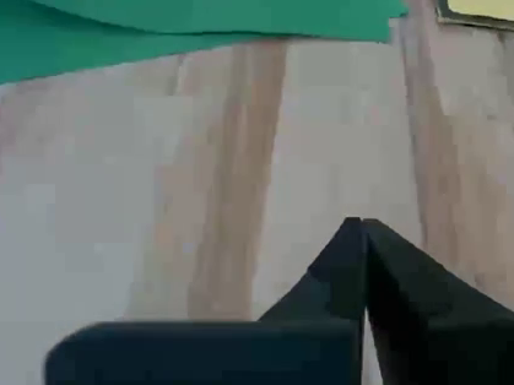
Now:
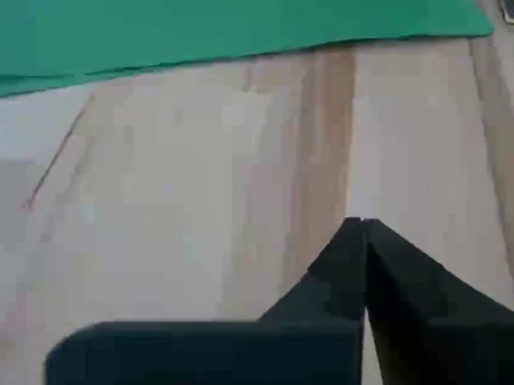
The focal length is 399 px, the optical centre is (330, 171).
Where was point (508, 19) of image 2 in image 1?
[440, 18]
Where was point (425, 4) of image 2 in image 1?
[361, 3]
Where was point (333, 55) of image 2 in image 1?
[264, 54]
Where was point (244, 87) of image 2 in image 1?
[168, 87]
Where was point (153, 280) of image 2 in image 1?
[55, 287]
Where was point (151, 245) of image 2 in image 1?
[56, 251]
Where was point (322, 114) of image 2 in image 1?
[247, 114]
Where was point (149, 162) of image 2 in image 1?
[60, 164]
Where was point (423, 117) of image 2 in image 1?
[351, 115]
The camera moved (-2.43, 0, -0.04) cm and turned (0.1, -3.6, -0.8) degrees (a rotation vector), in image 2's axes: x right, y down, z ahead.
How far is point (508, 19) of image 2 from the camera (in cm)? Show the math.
In image 1: (440, 18)
Lens distortion: small
Without the rotation = (440, 18) rotated by (-0.1, 3.6, 0.8) degrees = (470, 18)
Disparity in x = 470 - 508 = -38 px
Pixels from centre = 470 - 330 = 140 px
Depth = (focal length · move right - pixels from centre · move ahead) / disparity = (399 · (-2.43) - 140 · (-0.04)) / (-38) = (-969.57 - (-5.6)) / (-38) = -963.97 / (-38) = 25.4 cm
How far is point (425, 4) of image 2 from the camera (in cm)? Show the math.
In image 1: (361, 3)
Lens distortion: small
Without the rotation = (361, 3) rotated by (-0.1, 3.6, 0.8) degrees = (389, 3)
Disparity in x = 389 - 425 = -36 px
Pixels from centre = 389 - 330 = 59 px
Depth = (focal length · move right - pixels from centre · move ahead) / disparity = (399 · (-2.43) - 59 · (-0.04)) / (-36) = (-969.57 - (-2.36)) / (-36) = -967.21 / (-36) = 26.9 cm
